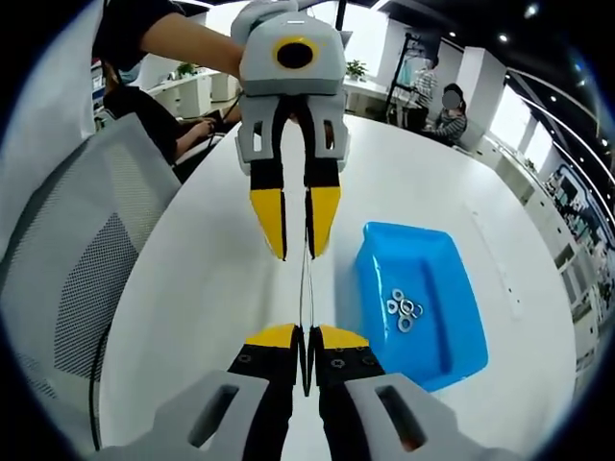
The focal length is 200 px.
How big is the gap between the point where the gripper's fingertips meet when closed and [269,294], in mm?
79

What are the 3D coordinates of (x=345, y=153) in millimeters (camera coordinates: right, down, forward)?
(26, -58, 135)

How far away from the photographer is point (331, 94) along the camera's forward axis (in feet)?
0.434

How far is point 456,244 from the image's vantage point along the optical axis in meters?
0.274

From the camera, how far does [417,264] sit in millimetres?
234

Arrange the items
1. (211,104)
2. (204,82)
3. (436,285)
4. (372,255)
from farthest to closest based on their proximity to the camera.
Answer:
(211,104) > (204,82) > (436,285) > (372,255)

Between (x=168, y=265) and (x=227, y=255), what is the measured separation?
74mm

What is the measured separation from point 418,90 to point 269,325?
2097 mm

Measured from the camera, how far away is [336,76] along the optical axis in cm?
11.2

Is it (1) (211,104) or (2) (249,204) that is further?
(1) (211,104)

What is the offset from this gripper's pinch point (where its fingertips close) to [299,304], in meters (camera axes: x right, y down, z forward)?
(-0.013, 0.006, 0.063)

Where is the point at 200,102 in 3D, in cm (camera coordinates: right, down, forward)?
(-169.9, -208.3, 235.8)

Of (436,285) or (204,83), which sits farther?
(204,83)

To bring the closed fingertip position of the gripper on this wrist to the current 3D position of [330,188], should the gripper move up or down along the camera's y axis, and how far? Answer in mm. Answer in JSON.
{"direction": "up", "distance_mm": 92}

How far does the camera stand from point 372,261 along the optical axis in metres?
0.180

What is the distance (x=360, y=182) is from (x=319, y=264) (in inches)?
7.44

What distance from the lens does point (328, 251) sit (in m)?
0.235

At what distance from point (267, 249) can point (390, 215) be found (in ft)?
0.626

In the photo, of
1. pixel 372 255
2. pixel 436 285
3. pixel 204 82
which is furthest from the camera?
pixel 204 82

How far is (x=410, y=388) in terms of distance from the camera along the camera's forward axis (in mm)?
46

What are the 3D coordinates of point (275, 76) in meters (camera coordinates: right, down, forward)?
(-0.023, -0.110, 0.108)

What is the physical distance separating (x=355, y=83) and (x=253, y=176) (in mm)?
2558

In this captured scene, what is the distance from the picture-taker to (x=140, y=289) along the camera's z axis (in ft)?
0.538

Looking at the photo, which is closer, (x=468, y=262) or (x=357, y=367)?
(x=357, y=367)

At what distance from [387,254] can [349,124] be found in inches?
19.82

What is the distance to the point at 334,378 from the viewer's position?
60 millimetres

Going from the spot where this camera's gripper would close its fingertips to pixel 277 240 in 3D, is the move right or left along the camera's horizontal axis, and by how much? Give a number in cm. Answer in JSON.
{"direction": "left", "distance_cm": 2.4}
